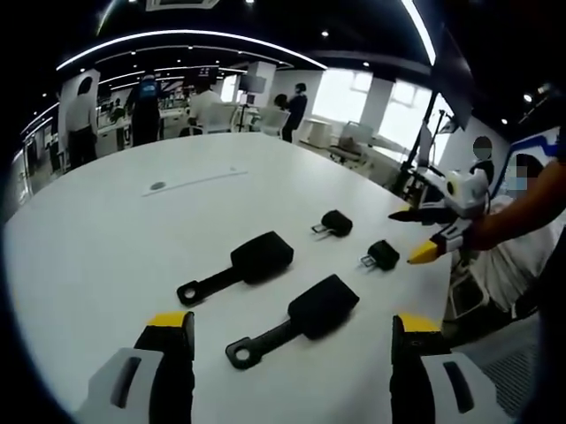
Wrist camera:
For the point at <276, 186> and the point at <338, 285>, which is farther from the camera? the point at <276, 186>
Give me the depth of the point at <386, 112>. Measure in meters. 3.342 m
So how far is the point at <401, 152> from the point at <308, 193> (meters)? 4.024 m
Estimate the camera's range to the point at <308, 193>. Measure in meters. 0.473 m
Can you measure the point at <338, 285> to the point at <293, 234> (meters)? 0.139 m
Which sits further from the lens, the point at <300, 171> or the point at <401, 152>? the point at <401, 152>
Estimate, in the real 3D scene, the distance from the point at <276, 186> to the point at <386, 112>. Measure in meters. 4.479 m
